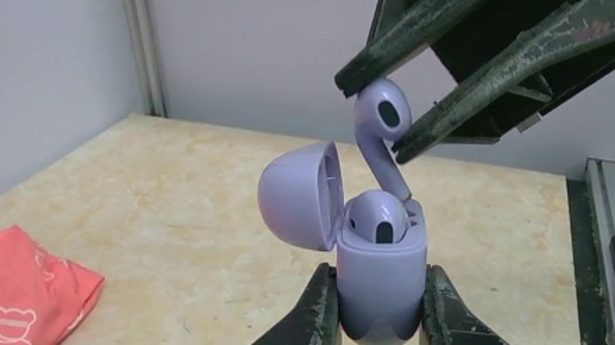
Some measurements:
The pink cloth located at (6, 299) is placed, relative to the earbud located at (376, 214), to the left in this shot.
The pink cloth located at (6, 299) is the target; the vertical direction the earbud needs to travel in the image is down.
Pushing the pink cloth located at (6, 299) to the earbud moves it, in depth from the camera, closer
